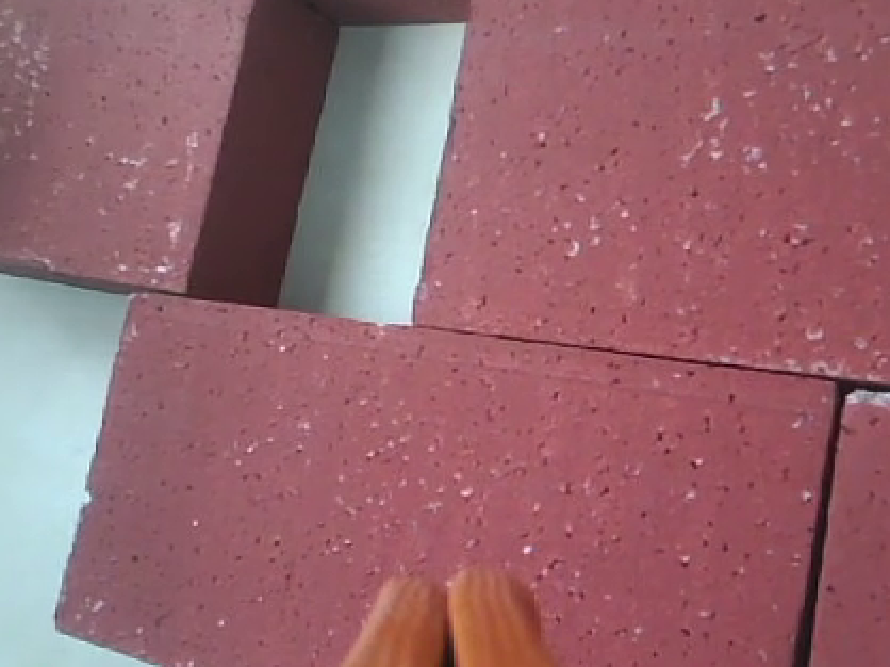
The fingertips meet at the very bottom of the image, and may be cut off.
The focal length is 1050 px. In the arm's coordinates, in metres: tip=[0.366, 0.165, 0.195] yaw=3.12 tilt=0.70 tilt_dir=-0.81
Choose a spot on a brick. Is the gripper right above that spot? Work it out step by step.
Brick: pixel (835, 152)
Spot straight below the gripper: (775, 580)
Offset right in the picture ≈ 0.016 m
Offset up in the picture ≈ 0.108 m
Picture right, in the arm's axes = (cos(yaw), sin(yaw)) = (cos(3.12), sin(3.12)) = (-1.000, 0.022)
Picture up, in the arm's axes = (-sin(yaw), cos(yaw)) = (-0.022, -1.000)
Move = offset right × picture right + offset up × picture up = 0.016 × (-1.000, 0.022) + 0.108 × (-0.022, -1.000) = (-0.018, -0.108) m
Target = tip + move = (0.366, 0.165) + (-0.018, -0.108) = (0.348, 0.057) m
Distance to move = √((-0.018)² + (-0.108)²) = 0.109 m
Lined up (within 0.02 m)? 0.109 ≥ 0.02, so no
